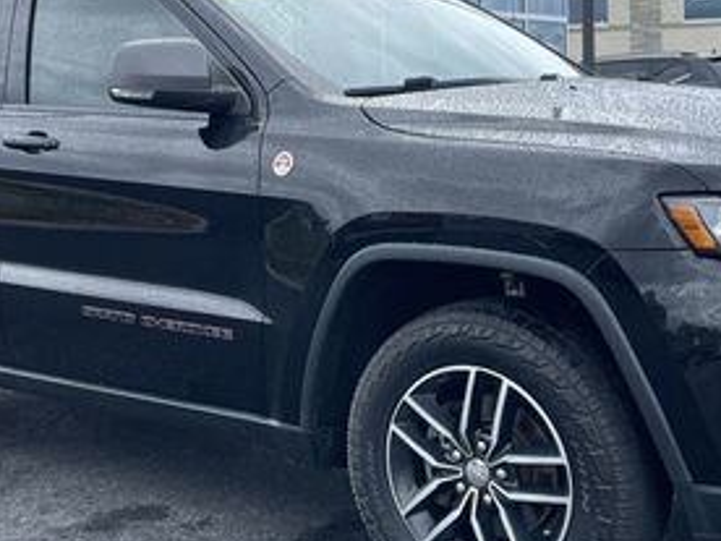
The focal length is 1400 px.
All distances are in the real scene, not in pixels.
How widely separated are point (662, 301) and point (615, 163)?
342 millimetres

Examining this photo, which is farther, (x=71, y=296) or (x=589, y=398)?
(x=71, y=296)

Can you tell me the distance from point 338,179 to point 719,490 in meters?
1.23

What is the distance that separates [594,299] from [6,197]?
209 centimetres

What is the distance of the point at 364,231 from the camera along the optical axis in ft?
11.7

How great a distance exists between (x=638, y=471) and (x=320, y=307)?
0.94 meters

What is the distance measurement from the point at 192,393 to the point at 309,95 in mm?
934

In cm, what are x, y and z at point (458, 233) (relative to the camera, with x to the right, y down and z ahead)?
(24, -9, 341)

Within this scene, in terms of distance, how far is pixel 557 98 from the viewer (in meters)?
3.81

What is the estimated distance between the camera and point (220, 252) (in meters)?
3.89

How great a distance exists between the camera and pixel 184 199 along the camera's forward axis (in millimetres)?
3957

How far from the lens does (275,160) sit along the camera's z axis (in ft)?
12.3

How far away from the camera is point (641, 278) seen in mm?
3145

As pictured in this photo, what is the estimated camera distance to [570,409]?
3.27 metres

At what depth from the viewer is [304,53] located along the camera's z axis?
4012 mm

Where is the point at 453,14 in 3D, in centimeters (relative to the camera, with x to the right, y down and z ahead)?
(33, -90, 494)

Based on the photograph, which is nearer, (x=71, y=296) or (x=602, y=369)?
(x=602, y=369)

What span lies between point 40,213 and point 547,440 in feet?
6.00

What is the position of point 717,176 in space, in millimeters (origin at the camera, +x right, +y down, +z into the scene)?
(795, -210, 3133)

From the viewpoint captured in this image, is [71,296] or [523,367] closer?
[523,367]

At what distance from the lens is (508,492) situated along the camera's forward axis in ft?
11.3
